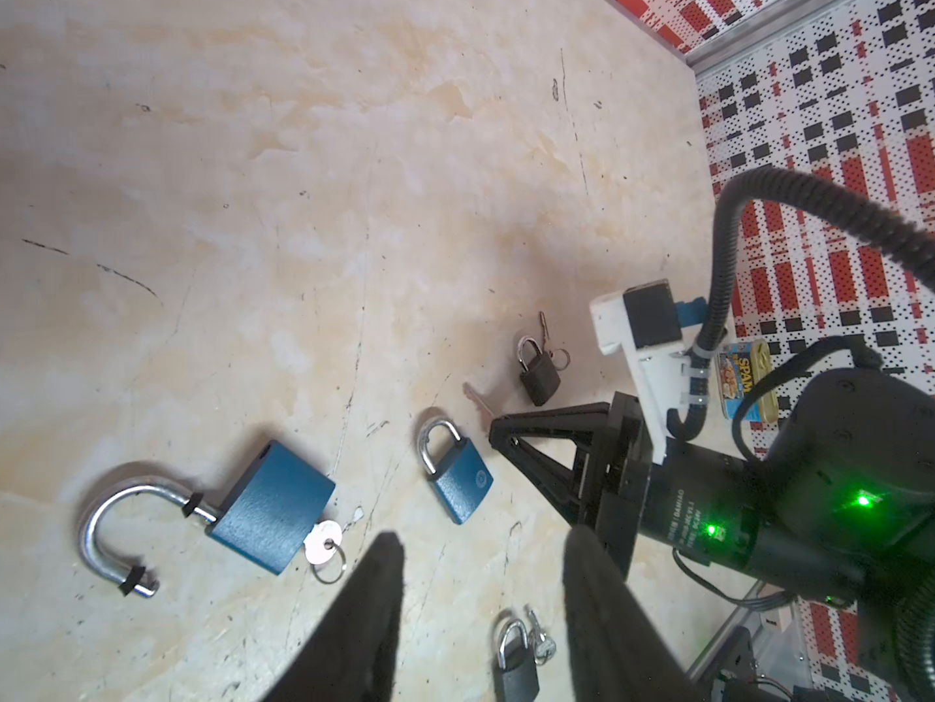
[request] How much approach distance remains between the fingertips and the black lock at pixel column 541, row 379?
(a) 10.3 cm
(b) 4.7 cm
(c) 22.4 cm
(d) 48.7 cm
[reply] (c)
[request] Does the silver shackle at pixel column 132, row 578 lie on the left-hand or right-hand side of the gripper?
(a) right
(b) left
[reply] (b)
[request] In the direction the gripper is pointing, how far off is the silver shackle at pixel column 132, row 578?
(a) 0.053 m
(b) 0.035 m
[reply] (a)
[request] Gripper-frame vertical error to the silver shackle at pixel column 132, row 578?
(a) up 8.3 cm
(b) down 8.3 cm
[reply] (b)
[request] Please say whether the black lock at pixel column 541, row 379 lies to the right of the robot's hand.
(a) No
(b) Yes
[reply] (b)
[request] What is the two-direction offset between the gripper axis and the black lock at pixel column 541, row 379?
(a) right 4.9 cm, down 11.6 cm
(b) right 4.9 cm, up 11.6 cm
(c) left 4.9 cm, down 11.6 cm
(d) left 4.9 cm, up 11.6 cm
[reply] (a)
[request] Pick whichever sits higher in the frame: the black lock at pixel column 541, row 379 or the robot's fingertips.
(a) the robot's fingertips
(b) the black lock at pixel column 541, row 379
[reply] (b)
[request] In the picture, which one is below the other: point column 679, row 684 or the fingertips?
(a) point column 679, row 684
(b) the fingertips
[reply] (a)
